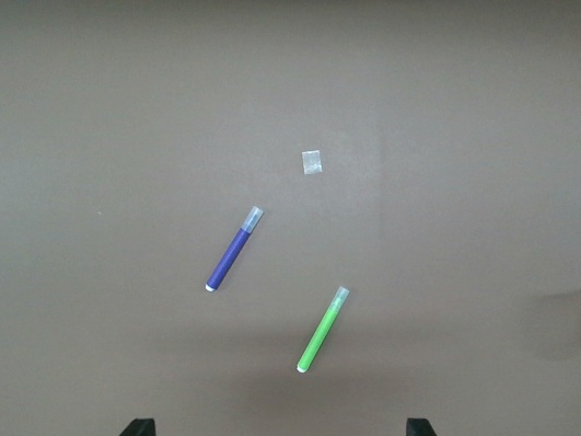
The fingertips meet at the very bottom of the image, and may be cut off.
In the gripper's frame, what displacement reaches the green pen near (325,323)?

Right by 0.032 m, then down by 0.050 m, then forward by 0.413 m.

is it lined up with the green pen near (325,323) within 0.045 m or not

No.

